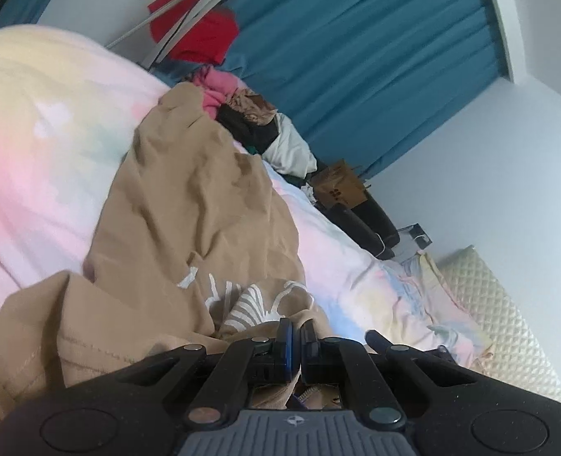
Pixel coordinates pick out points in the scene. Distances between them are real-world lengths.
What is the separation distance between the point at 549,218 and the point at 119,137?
2045 millimetres

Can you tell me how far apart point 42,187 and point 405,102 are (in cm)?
207.1

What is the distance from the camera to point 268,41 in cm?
132.6

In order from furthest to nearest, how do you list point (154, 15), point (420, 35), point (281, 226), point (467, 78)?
1. point (467, 78)
2. point (420, 35)
3. point (154, 15)
4. point (281, 226)

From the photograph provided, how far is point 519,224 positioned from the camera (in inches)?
56.74

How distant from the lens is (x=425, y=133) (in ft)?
6.67

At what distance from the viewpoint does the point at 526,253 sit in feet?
4.46

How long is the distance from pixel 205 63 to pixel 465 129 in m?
1.81

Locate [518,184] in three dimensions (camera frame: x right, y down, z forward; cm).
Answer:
(149.5, -31.1, 150.9)

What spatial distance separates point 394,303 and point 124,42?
1.56 meters

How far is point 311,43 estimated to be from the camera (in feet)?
4.62

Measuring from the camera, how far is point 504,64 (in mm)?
1691

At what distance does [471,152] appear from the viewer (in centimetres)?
179.1

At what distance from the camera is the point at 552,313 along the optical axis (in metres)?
1.14

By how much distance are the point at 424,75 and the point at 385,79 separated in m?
0.32

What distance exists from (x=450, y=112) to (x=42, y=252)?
8.010 ft

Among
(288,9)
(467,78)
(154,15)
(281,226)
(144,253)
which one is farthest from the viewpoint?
(467,78)

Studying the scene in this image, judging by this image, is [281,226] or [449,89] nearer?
[281,226]

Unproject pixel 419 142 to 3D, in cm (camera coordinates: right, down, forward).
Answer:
(102.4, -65.4, 207.9)

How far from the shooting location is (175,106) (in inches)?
16.08

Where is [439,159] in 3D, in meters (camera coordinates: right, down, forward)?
(1.104, -0.497, 1.930)

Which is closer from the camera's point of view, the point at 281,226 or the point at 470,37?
the point at 281,226
